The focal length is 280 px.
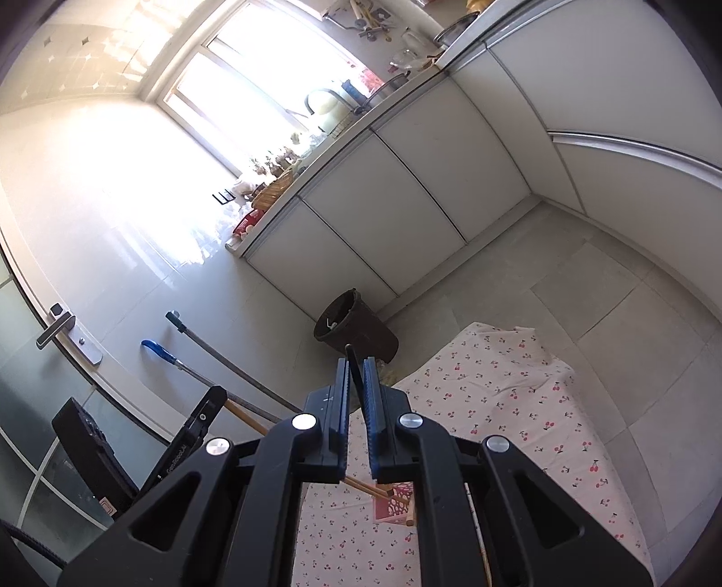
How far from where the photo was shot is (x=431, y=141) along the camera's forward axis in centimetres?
93.3

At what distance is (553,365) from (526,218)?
914mm

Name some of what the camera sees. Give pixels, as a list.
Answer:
- dark stick (354, 367)

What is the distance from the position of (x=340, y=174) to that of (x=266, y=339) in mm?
715

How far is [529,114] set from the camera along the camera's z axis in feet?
1.870

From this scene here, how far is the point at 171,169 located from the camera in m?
1.115

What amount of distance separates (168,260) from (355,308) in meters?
0.742

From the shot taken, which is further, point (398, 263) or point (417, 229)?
point (398, 263)

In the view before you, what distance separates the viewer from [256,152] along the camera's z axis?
5.120 ft

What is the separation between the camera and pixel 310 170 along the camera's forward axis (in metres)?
1.009

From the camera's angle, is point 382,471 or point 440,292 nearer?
point 382,471

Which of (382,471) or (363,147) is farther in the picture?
(363,147)

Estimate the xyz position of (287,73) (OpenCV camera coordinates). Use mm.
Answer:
(-427, -1399, 1274)

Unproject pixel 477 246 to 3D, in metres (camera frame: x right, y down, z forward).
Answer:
(0.548, -0.234, 1.163)

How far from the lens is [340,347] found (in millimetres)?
1124

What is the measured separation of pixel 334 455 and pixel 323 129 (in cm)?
159.6

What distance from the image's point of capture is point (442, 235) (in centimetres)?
113.9

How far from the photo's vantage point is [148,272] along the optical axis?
75.2cm
